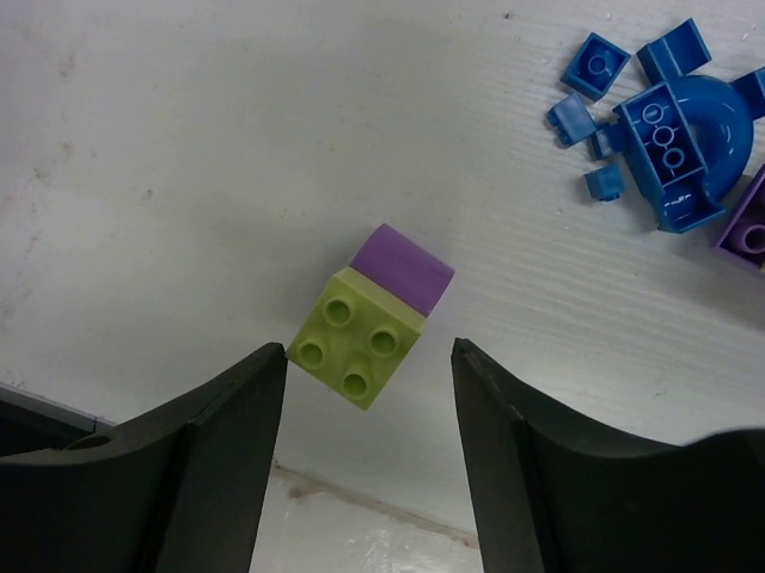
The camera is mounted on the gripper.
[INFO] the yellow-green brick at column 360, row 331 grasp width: 3.1 centimetres
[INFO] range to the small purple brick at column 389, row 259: 15.5 centimetres
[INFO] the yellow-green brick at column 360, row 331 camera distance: 14.1 centimetres
